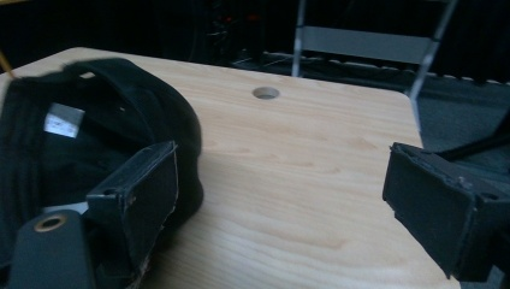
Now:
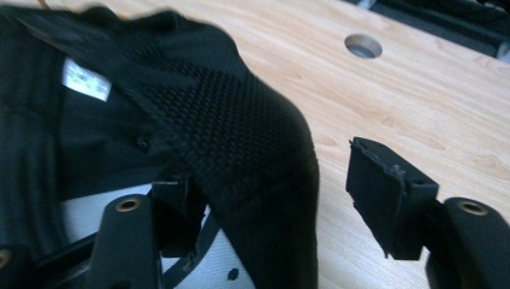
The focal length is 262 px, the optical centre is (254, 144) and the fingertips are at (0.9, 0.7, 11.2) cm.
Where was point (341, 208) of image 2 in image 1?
[257, 187]
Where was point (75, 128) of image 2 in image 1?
[53, 157]
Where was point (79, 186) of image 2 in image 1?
[55, 197]
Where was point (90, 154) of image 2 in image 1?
[64, 173]
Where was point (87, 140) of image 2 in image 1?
[62, 164]
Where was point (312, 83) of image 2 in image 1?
[229, 120]
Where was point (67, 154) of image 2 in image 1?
[48, 175]
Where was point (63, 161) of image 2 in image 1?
[44, 180]
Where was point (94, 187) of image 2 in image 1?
[65, 199]
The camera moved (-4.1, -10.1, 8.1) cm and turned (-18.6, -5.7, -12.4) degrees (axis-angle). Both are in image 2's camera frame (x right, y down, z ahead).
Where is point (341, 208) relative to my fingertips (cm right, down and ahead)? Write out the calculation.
In image 1: (257, 187)
Lens distortion: small
Without the rotation = (257, 187) rotated by (18.6, 5.7, 12.4) degrees = (283, 104)
Shift in y = 104 - 208 = -104 px
Pixels from centre = 104 - 144 = -40 px
Depth = (focal length · move down - pixels from centre · move ahead) / shift = (262 · (-10.1) - (-40) · 8.1) / (-104) = (-2646.2 - (-324)) / (-104) = -2322.2 / (-104) = 22.3 cm
Right of the camera = (x - centre x) · depth / focal length = (341 - 254) · 22.3 / 262 = 7.4 cm
Down from the camera = (y - centre y) · depth / focal length = (208 - 144) · 22.3 / 262 = 5.4 cm
Offset = (right, down, depth) - fingertips = (7.4, 5.4, 22.3) - (0.9, 0.7, 11.2) = (6.5, 4.7, 11.1) cm
Would closing now pinch that exact spot? no
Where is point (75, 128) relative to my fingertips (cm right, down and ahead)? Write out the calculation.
In image 1: (53, 157)
Lens distortion: small
Without the rotation = (53, 157) rotated by (18.6, 5.7, 12.4) degrees = (92, 31)
Shift in y = 31 - 128 = -97 px
Pixels from centre = 31 - 144 = -113 px
Depth = (focal length · move down - pixels from centre · move ahead) / shift = (262 · (-10.1) - (-113) · 8.1) / (-97) = (-2646.2 - (-915.3)) / (-97) = -1730.9 / (-97) = 17.8 cm
Right of the camera ≈ -12.3 cm
Down from the camera ≈ -1.1 cm
Offset = (right, down, depth) - fingertips = (-12.3, -1.1, 17.8) - (0.9, 0.7, 11.2) = (-13.2, -1.8, 6.6) cm
Would closing now pinch that exact spot? no
